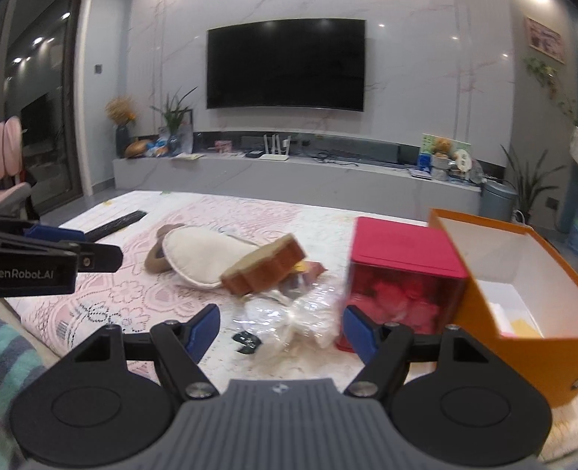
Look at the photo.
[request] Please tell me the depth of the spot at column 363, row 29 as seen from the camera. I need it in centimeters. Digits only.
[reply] 140.6
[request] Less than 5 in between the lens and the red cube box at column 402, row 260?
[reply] No.
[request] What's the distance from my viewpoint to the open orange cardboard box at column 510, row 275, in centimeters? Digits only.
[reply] 38.0
